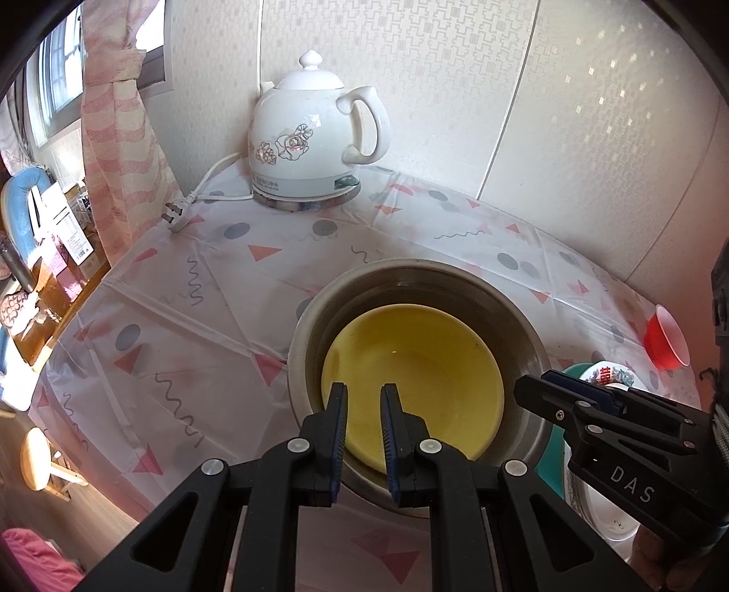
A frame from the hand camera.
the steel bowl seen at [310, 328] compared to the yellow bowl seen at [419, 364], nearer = The steel bowl.
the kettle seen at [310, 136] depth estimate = 9.8 in.
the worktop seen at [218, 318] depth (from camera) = 8.6 in.
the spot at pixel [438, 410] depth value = 7.2 in.
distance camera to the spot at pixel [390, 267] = 7.9 in.
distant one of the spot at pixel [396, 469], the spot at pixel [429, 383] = The spot at pixel [429, 383].
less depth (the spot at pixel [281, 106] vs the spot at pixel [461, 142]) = The spot at pixel [281, 106].
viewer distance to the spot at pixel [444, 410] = 7.2 in.
